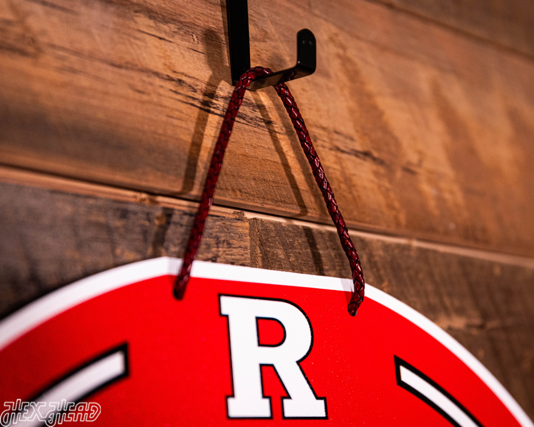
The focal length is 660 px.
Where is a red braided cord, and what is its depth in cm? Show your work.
Position in the image: (315, 169)
Edge pixels: (235, 84), (352, 315)
Apparent span = √((352 - 235)² + (315 - 84)²) = 259 px
True span ≈ 12.0 cm
Distance from the camera = focal length × true span / apparent span = 660 × 12.0 / 259 = 30.6 cm
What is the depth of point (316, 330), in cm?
31.7
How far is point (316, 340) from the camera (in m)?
0.316
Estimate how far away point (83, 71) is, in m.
0.286
